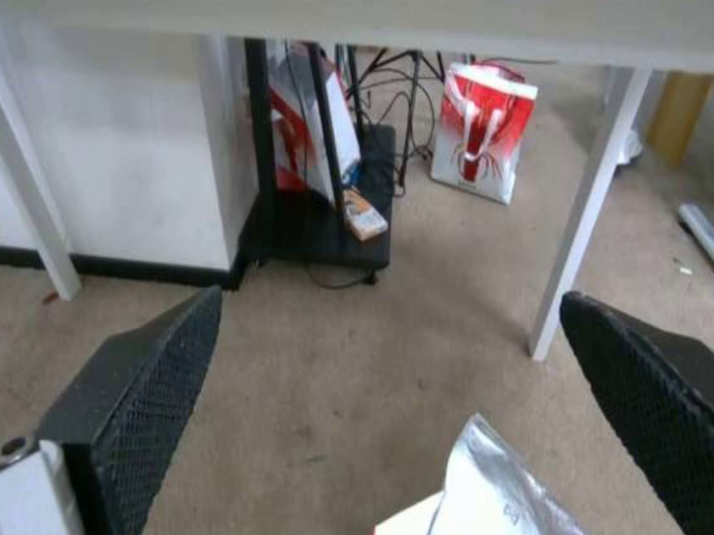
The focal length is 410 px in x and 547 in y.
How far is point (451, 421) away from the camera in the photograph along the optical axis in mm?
893

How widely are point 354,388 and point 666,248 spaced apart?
1124 millimetres

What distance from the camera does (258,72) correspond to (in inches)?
38.30

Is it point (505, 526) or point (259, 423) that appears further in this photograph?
point (259, 423)

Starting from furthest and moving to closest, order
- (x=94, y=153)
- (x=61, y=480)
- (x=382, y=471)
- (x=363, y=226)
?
(x=363, y=226) → (x=94, y=153) → (x=382, y=471) → (x=61, y=480)

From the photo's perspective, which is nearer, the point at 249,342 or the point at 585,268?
the point at 249,342

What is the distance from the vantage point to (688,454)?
7.7 centimetres

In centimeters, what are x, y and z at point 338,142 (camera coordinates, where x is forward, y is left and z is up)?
(116.3, 5.3, 26.2)

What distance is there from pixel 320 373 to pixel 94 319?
605 mm

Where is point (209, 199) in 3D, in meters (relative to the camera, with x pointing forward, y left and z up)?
(1.006, 0.365, 0.124)

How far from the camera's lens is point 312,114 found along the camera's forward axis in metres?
1.047

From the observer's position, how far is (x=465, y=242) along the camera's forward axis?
130.8 cm

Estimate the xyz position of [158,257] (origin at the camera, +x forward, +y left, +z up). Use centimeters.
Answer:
(110.6, 54.0, 2.0)

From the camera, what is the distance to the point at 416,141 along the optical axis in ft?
5.722

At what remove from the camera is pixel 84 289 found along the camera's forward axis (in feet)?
3.650

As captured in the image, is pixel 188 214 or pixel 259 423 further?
pixel 188 214

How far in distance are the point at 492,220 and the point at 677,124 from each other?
940mm

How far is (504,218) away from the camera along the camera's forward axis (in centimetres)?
140.9

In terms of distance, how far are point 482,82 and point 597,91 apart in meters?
1.279

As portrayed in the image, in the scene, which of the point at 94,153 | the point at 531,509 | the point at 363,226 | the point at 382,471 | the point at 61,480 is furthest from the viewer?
the point at 363,226

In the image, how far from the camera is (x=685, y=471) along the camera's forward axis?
79 millimetres

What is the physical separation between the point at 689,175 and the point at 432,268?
1232 mm

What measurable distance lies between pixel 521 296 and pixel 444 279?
21.8 centimetres
